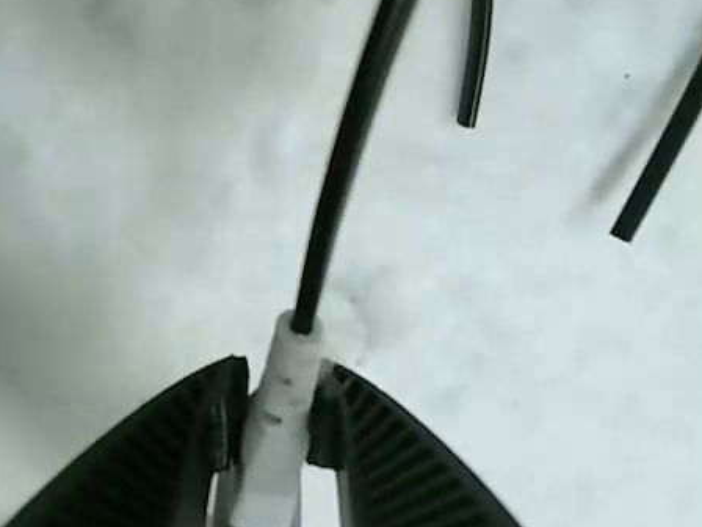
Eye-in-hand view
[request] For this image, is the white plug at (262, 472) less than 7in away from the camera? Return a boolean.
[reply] True
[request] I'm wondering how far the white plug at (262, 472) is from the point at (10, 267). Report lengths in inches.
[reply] 3.7in
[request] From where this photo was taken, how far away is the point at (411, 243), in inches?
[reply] 6.9in
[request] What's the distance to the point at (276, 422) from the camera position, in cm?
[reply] 12.4cm
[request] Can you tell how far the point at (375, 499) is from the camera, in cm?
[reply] 9.7cm
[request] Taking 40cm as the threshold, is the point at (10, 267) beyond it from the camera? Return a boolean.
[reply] False
